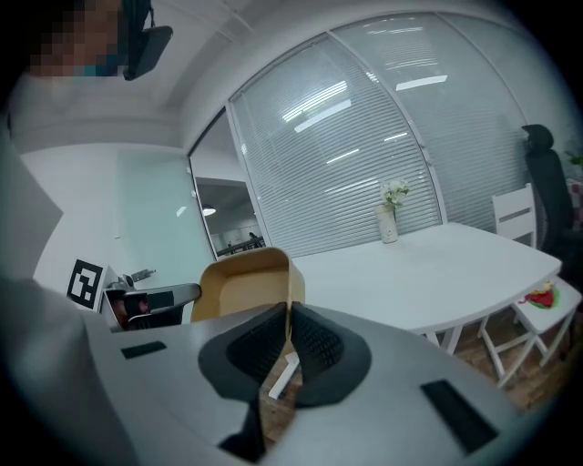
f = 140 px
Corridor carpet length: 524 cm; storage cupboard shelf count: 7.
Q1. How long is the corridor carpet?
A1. The corridor carpet is 524 cm long.

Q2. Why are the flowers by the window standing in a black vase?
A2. The vase holding the flowers is actually white, not black.

Q3. Relative to the container seen at (238,285), how far back does pixel (391,159) sit? In cm, please.
A3. 38.5

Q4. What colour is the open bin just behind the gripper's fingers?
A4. Tan

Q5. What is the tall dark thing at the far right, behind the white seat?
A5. A black office chair

